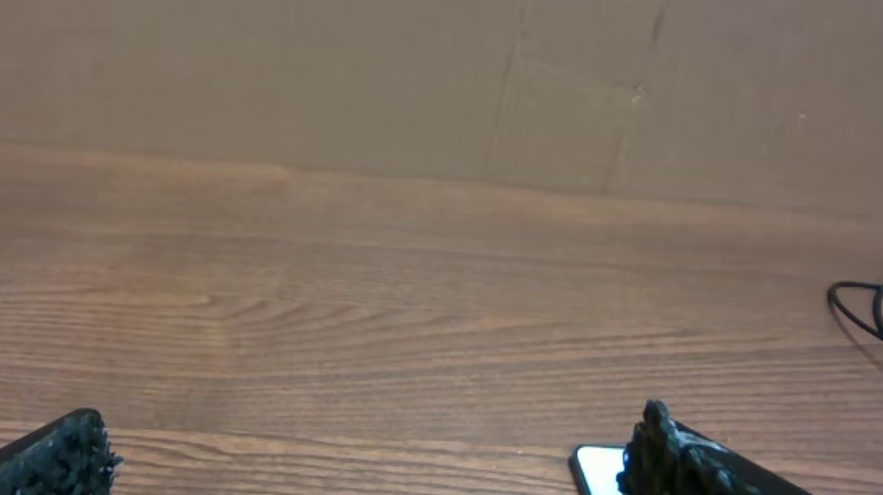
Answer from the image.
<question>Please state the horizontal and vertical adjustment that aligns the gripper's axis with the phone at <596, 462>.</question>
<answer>12.0 centimetres right, then 16.4 centimetres down.</answer>
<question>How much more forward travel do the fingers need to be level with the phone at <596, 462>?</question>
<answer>14.5 centimetres.</answer>
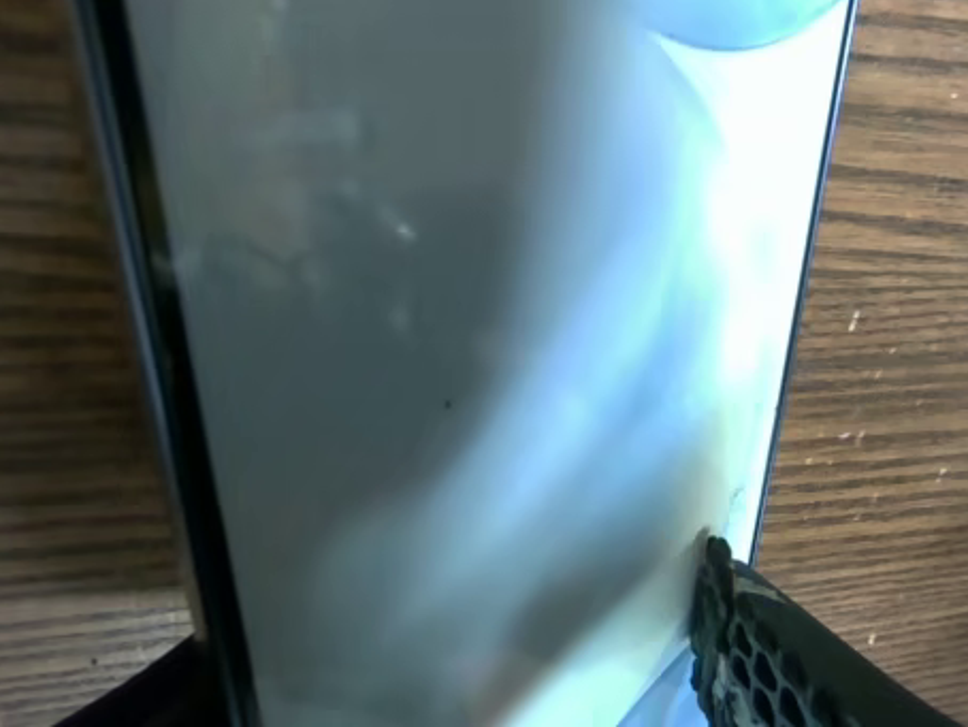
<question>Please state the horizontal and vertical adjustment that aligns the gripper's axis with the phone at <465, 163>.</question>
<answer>0.5 centimetres left, then 5.7 centimetres up.</answer>
